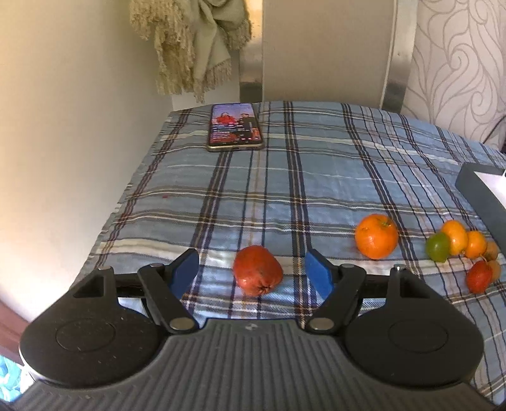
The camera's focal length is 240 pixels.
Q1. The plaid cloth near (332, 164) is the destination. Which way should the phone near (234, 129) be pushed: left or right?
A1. right

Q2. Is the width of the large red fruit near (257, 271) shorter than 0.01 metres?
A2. No.

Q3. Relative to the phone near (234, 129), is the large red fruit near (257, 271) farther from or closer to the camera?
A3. closer

